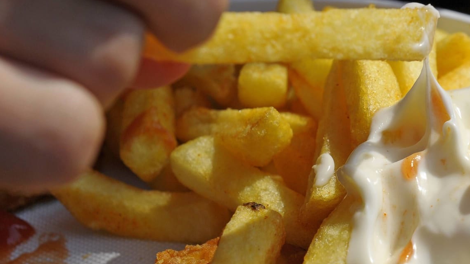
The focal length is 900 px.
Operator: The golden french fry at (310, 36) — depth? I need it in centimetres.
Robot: 19.4 cm.
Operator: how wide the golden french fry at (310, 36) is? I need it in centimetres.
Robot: 1.0 cm.
